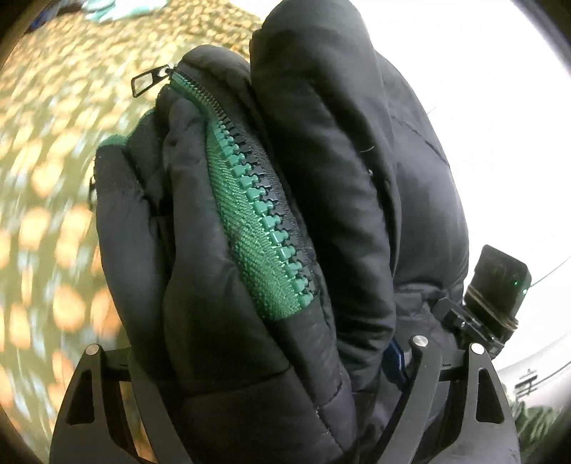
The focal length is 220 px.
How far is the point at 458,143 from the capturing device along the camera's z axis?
3.601ft

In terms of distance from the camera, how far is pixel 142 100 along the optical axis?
30.7 cm

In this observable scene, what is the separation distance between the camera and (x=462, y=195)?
1067 millimetres

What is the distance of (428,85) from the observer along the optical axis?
1281mm

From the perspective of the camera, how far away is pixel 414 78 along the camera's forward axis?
136.6 centimetres

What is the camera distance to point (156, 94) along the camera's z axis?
13.23 inches

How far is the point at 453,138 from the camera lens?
113.1 centimetres

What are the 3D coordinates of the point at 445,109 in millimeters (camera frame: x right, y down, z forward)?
(1295, -1017, 1169)

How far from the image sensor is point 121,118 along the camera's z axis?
258 millimetres

